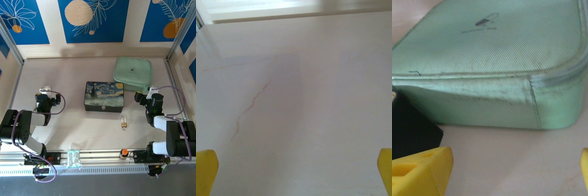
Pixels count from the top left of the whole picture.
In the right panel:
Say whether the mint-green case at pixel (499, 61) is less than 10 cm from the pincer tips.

yes

